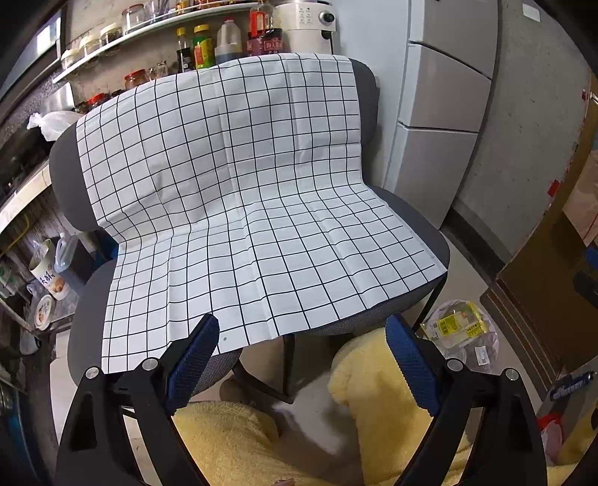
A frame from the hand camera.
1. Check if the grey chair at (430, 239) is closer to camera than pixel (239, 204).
Yes.
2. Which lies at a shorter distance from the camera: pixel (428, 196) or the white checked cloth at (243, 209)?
That would be the white checked cloth at (243, 209).
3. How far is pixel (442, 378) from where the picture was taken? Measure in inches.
Maybe 2.5 inches.
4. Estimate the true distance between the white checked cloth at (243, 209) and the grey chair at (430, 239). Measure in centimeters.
43.3 centimeters
